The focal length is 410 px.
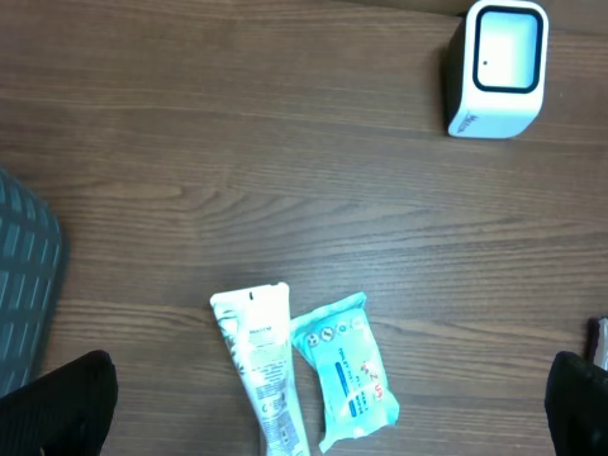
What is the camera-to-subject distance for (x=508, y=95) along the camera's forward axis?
40.9 cm

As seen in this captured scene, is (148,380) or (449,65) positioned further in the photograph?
(449,65)

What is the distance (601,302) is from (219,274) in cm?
41.4

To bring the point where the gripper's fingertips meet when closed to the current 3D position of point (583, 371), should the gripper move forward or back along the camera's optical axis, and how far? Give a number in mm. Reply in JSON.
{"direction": "back", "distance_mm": 19}

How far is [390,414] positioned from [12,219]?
343 mm

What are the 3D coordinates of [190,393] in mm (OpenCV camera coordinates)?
(-107, 157, 395)

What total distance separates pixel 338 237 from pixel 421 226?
0.092 m

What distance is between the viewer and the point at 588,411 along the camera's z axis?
0.240ft

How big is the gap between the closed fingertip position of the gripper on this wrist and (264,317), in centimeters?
30.0

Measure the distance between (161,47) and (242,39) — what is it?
0.300 ft

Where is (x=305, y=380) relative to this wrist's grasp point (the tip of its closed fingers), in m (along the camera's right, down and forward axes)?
(-0.002, 0.115, 0.307)

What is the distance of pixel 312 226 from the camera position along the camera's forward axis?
1.432 feet

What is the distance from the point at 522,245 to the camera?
0.443 m

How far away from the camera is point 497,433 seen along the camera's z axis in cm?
39.9

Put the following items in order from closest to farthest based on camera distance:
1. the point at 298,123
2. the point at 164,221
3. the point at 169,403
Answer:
the point at 169,403 → the point at 164,221 → the point at 298,123

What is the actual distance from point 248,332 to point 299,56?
31.6 cm

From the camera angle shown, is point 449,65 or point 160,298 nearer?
point 160,298

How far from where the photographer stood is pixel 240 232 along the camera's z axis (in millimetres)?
431

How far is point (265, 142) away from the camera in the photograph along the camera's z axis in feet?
1.489

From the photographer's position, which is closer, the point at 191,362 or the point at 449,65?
the point at 191,362

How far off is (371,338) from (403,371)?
57 mm

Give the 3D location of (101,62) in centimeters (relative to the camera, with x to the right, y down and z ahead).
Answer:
(-22.3, -18.3, 46.5)

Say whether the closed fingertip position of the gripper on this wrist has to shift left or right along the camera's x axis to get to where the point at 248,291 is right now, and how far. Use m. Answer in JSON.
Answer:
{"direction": "left", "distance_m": 0.056}

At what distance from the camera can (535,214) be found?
1.480 ft

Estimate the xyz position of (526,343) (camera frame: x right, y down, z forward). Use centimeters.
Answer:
(23.5, 12.2, 41.9)

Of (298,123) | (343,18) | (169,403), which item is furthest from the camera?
(343,18)

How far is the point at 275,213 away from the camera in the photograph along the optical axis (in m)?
0.437
